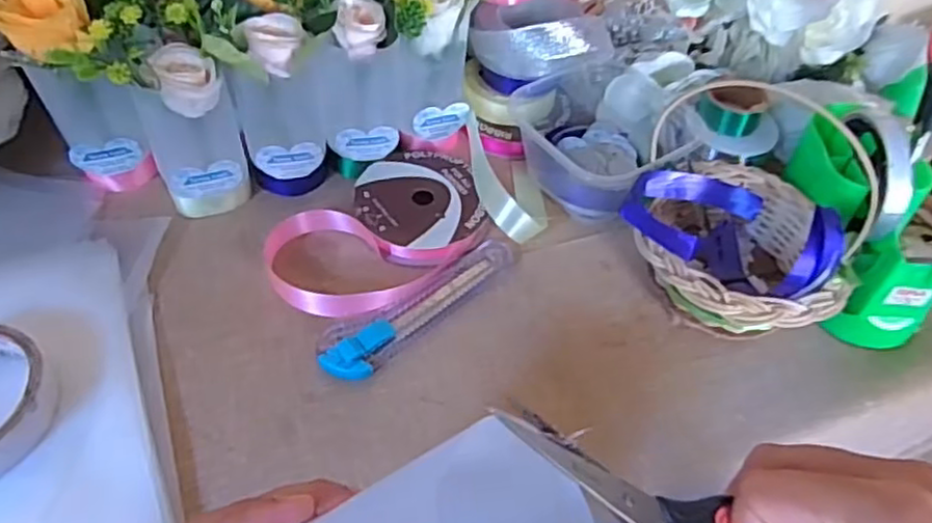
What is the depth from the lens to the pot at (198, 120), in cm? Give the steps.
Edges: (162, 45), (221, 214)
Real size parallel to the image plane: about 11.9 cm
Size in pixels = sqrt((221 - 162)^2 + (214 - 45)^2) = 179 px
Focal length: about 700 px
Distance from the camera = focal length * real size / size in pixels = 700 * 11.9 / 179 = 46.5 cm
